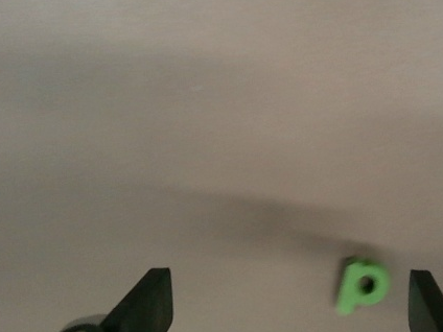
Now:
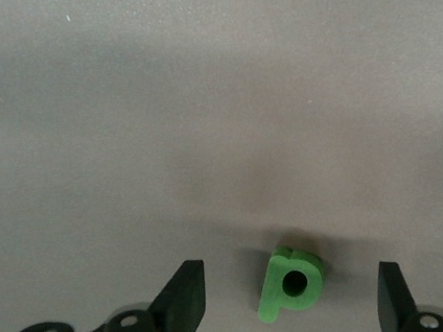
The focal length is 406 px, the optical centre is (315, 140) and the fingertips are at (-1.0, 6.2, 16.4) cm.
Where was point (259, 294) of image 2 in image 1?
[335, 295]
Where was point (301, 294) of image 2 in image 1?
[371, 293]
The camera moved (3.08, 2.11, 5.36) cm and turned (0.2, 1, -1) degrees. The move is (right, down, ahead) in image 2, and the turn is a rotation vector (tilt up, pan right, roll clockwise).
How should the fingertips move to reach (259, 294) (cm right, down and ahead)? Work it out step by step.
In image 1: (335, 295)
Lens distortion: small
With the camera's turn undone = (335, 295) rotated by (-0.2, -1, 1) degrees = (325, 297)
Shift in x = 325 - 259 = 66 px
Pixels from centre = 325 - 315 = 10 px
Depth = (focal length · move right - pixels from centre · move ahead) / shift = (406 · 3.08 - 10 · 5.36) / 66 = (1250.48 - 53.6) / 66 = 1196.88 / 66 = 18.1 cm
Right of the camera = (x - centre x) · depth / focal length = (259 - 315) · 18.1 / 406 = -2.5 cm
Down from the camera = (y - centre y) · depth / focal length = (294 - 140) · 18.1 / 406 = 6.9 cm
Offset = (right, down, depth) - fingertips = (-2.5, 6.9, 18.1) - (-1.0, 6.2, 16.4) = (-1.5, 0.7, 1.7) cm
Between the fingers? no
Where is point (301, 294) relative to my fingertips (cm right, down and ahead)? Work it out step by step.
In image 1: (371, 293)
Lens distortion: small
With the camera's turn undone = (371, 293) rotated by (-0.2, -1, 1) degrees = (361, 295)
Shift in x = 361 - 301 = 60 px
Pixels from centre = 361 - 315 = 46 px
Depth = (focal length · move right - pixels from centre · move ahead) / shift = (406 · 3.08 - 46 · 5.36) / 60 = (1250.48 - 246.56) / 60 = 1003.92 / 60 = 16.7 cm
Right of the camera = (x - centre x) · depth / focal length = (301 - 315) · 16.7 / 406 = -0.6 cm
Down from the camera = (y - centre y) · depth / focal length = (294 - 140) · 16.7 / 406 = 6.3 cm
Offset = (right, down, depth) - fingertips = (-0.6, 6.3, 16.7) - (-1.0, 6.2, 16.4) = (0.4, 0.1, 0.3) cm
Between the fingers? yes
